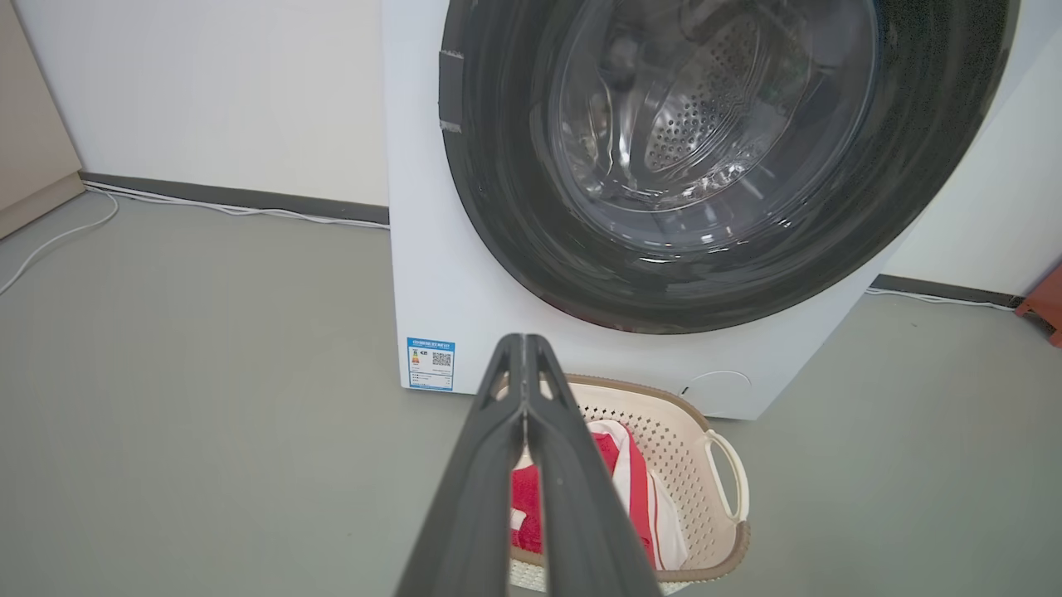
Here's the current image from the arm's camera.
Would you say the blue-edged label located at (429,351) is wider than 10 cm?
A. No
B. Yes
A

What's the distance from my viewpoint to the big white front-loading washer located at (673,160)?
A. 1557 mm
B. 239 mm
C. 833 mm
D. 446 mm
D

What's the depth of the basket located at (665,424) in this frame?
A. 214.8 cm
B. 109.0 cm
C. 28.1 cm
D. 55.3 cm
D

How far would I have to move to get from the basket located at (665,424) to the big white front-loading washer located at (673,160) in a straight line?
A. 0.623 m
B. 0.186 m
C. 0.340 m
C

